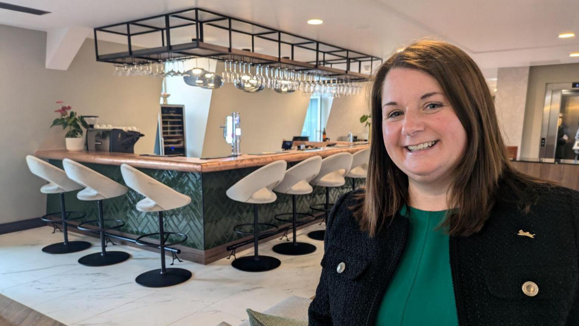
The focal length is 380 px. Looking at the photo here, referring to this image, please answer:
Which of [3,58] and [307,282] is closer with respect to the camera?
[307,282]

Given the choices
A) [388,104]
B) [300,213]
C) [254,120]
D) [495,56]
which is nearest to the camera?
[388,104]

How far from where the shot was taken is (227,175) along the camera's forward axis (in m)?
4.21

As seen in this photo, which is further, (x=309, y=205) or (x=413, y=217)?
(x=309, y=205)

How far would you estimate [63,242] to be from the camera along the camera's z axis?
192 inches

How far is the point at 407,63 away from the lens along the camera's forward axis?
3.30 feet

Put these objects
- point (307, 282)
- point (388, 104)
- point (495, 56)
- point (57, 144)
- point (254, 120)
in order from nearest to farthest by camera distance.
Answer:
1. point (388, 104)
2. point (307, 282)
3. point (57, 144)
4. point (495, 56)
5. point (254, 120)

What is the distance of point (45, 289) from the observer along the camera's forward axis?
11.5 ft

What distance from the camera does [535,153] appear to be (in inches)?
345

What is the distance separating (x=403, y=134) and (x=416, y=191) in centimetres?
20

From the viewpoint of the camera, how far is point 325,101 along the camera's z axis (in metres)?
11.0

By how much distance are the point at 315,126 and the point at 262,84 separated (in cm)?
610

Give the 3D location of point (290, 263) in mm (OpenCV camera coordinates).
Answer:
(6, 1082, 4133)

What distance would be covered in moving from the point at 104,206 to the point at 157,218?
3.53 feet

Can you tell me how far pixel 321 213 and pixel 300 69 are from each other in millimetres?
2170

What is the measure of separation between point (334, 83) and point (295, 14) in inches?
104

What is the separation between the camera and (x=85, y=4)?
3.94m

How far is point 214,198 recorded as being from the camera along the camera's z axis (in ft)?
13.4

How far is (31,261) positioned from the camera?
4242 mm

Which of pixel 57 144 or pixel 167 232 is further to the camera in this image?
pixel 57 144

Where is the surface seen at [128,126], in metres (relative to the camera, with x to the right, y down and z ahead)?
(-2.77, -0.63, 6.62)

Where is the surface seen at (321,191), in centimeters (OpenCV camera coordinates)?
(48, 42, 576)

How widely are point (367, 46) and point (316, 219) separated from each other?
10.1ft
